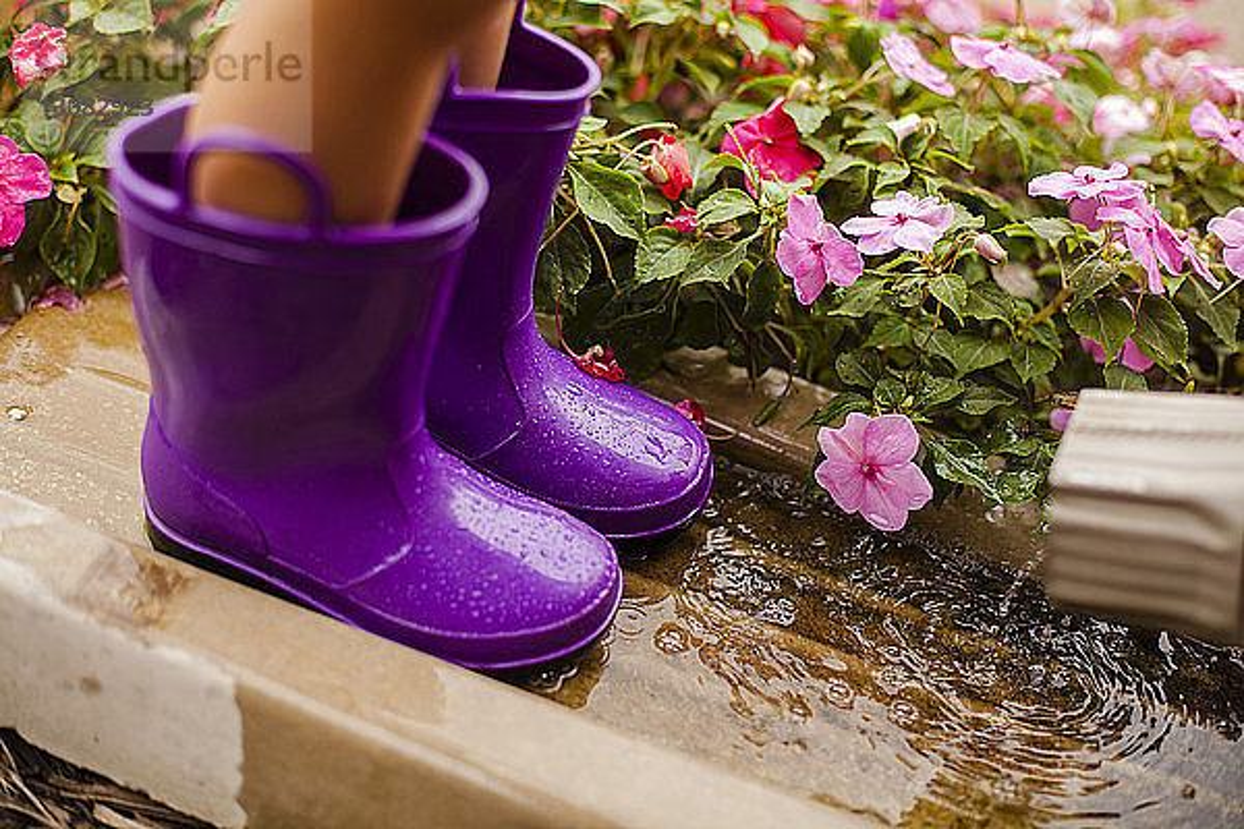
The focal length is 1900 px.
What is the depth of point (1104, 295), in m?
0.766
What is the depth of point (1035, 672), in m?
0.693
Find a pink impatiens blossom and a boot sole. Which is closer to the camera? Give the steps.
Pink impatiens blossom: at (873, 469), depth ~ 73.4 cm
Boot sole: at (307, 602), depth ~ 65.5 cm
Compare the depths: 65.5 < 73.4
Closer: boot sole
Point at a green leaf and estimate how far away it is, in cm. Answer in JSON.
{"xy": [967, 351], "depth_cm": 77.0}
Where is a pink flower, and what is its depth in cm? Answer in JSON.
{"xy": [1087, 183], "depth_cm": 76.1}
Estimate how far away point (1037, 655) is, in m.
0.701
